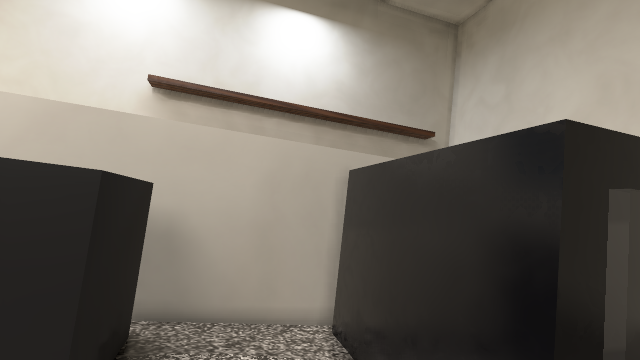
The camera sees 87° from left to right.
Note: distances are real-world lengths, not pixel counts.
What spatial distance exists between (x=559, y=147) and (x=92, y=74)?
9.162ft

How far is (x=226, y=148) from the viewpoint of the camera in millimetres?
700

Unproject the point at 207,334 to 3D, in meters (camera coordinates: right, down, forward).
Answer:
(-0.204, 0.281, 0.614)

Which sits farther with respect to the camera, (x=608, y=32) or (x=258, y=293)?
(x=608, y=32)

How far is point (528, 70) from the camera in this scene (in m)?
2.35

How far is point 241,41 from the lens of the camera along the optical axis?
2621 millimetres

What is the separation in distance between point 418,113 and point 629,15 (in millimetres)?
1477

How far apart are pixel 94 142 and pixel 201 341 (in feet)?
1.36

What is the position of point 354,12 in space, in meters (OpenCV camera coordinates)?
(0.296, -1.439, 2.903)

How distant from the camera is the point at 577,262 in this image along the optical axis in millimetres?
263

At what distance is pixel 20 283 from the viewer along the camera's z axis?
312 mm

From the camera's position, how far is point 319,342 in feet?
2.09

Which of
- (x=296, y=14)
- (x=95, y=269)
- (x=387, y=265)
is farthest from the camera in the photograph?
(x=296, y=14)

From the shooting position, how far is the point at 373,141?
2883mm

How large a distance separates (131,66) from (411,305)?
2624 millimetres

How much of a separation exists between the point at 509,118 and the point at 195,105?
2.30 metres

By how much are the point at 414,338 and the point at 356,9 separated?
9.846 feet

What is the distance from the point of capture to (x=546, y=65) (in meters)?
2.21

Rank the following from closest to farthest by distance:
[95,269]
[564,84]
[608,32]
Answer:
[95,269], [608,32], [564,84]

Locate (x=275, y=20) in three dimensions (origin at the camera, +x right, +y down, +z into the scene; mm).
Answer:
(-356, -1277, 2706)

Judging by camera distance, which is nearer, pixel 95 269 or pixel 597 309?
pixel 597 309

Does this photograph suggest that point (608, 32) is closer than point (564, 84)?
Yes

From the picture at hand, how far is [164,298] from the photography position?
652mm
